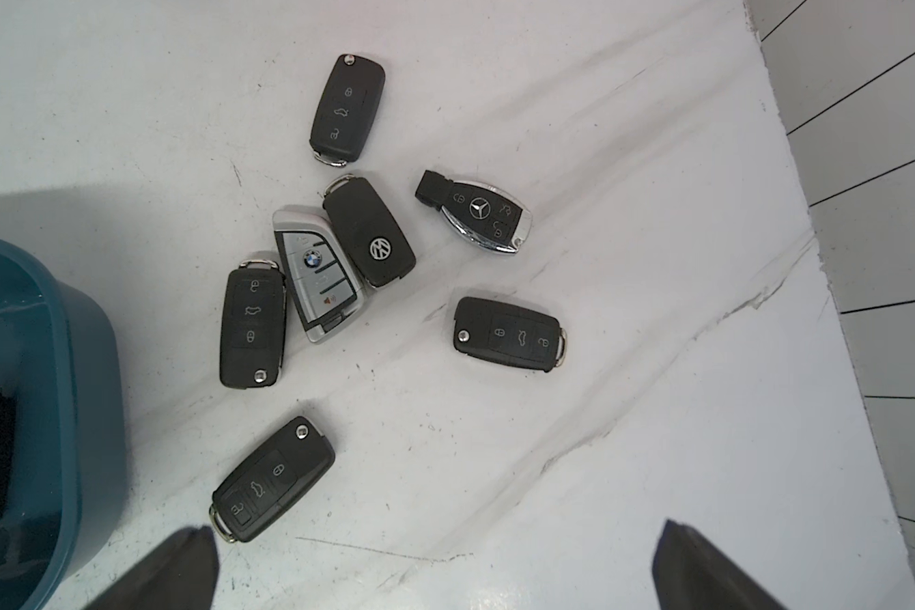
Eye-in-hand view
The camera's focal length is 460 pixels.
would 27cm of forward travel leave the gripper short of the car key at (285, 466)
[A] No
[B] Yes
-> A
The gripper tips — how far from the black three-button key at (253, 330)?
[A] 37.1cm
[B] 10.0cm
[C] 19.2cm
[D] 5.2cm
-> C
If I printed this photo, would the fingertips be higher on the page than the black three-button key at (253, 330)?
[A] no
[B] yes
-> A
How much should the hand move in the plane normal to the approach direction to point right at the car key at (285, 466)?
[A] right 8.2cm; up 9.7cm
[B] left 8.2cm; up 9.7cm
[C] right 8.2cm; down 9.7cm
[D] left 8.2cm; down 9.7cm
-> D
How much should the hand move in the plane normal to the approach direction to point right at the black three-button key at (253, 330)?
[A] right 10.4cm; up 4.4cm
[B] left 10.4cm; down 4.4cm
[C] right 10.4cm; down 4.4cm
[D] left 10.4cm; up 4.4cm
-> B
